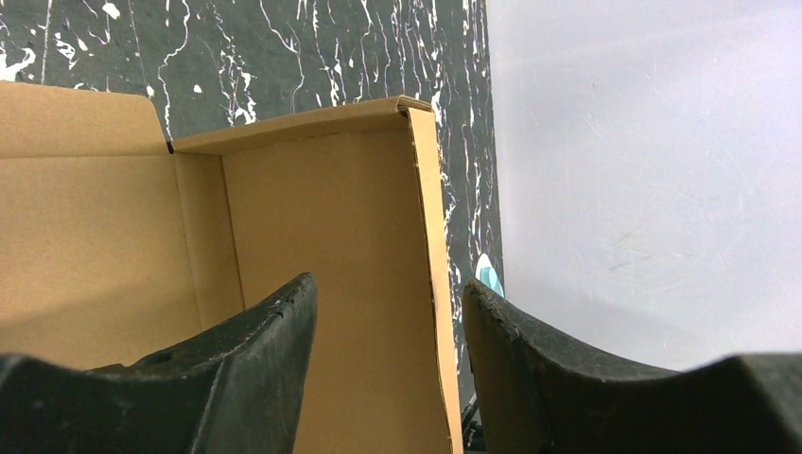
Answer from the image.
Only counting the approach direction, the cardboard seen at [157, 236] is forward of the fingertip plane by 45 mm.
In this image, the cardboard sits on the gripper's left.
